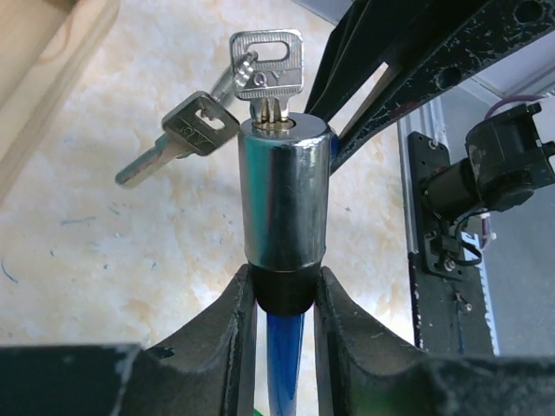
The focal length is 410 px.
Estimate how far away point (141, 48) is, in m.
0.374
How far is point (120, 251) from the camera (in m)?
0.297
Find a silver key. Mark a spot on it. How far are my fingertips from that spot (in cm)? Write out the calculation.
Where the fingertips would meet: pixel (286, 277), depth: about 14.9 cm
Silver key: pixel (273, 84), depth: about 9.3 cm
Forward = object depth - fingertip depth = 9.3 - 14.9 = -5.6 cm
Right of the fingertips: about -0.3 cm
Down from the fingertips: about -5.2 cm
Total distance = sqrt(forward^2 + right^2 + down^2) = sqrt((-5.6)^2 + (-0.3)^2 + (-5.2)^2) = 7.6 cm
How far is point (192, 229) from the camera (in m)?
0.335
